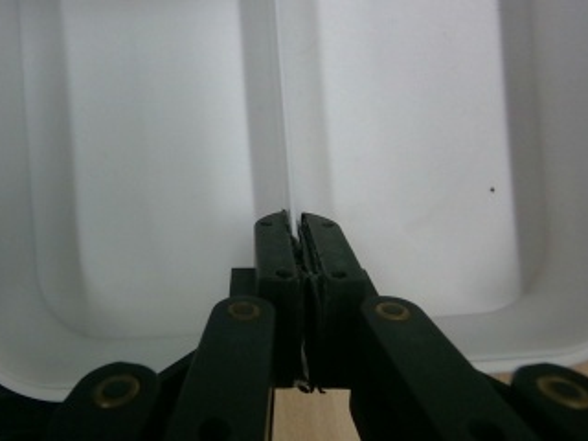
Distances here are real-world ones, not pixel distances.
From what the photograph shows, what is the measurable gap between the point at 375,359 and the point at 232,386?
0.027 m

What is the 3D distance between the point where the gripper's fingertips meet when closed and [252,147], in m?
0.087

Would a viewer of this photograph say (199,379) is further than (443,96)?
No

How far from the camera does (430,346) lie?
0.067 m

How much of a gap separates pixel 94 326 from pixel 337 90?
0.159 metres

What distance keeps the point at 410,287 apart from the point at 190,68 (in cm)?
14.6

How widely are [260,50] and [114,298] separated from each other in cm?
13.5

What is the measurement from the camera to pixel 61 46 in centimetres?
17.9

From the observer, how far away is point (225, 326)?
0.068 m

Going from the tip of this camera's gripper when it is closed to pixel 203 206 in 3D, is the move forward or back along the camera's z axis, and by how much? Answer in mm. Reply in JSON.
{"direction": "forward", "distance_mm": 74}

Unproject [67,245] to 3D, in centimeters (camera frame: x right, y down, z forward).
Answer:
(-10.7, 1.2, 17.9)

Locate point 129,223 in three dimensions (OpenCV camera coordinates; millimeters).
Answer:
(-78, 1, 183)

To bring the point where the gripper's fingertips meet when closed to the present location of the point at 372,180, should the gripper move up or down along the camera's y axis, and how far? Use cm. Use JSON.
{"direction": "up", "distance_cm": 2.5}

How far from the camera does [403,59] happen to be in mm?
196

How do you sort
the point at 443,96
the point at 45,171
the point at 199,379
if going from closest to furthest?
1. the point at 199,379
2. the point at 45,171
3. the point at 443,96

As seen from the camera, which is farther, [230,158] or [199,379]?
[230,158]

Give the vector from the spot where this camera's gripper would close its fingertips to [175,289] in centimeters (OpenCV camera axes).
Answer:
(-5.5, 2.6, 7.1)

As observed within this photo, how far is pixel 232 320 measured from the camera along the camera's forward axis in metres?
0.070

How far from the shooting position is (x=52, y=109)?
177 millimetres

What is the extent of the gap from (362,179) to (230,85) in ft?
0.251

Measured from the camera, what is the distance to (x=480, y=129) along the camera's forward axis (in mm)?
197

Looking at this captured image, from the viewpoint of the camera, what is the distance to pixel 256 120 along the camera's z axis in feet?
0.614

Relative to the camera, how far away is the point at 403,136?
0.195 meters

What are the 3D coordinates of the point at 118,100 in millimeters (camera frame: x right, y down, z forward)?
(-83, -57, 182)

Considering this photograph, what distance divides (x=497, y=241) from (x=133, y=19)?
20.1cm

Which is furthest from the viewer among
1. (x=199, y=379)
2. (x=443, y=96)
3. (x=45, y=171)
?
(x=443, y=96)

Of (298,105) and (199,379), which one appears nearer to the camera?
(199,379)
